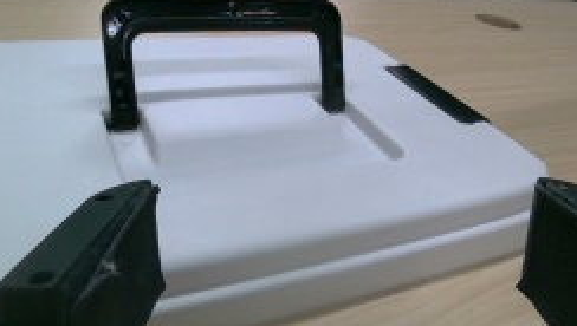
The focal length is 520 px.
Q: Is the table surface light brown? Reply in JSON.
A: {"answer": "yes"}
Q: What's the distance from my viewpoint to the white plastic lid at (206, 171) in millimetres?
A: 190 millimeters
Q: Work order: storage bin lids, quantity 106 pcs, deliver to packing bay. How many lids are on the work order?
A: The work order lists 106 pcs.
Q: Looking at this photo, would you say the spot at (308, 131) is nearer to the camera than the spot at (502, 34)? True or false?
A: true
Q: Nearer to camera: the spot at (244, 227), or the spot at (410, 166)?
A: the spot at (244, 227)
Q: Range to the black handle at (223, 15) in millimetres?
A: 220 millimeters
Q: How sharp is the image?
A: The image is somewhat soft and grainy, with little fine detail.
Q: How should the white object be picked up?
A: By its raised handle
